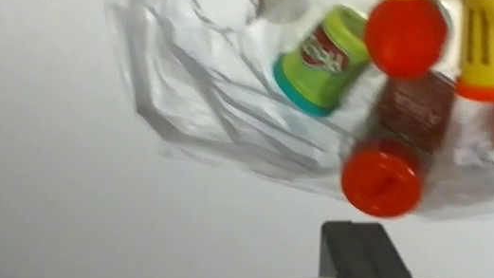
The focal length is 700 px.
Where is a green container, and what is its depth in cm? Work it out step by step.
Pixel: (317, 68)
Edges: (305, 37), (351, 83)
Span in pixels = sqrt((351 - 305)^2 + (83 - 37)^2) = 65 px
True span ≈ 3.9 cm
Distance = focal length * true span / span in pixels = 700 * 3.9 / 65 = 42.0 cm
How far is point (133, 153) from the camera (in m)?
0.592
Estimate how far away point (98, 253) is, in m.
0.695
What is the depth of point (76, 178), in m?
0.641
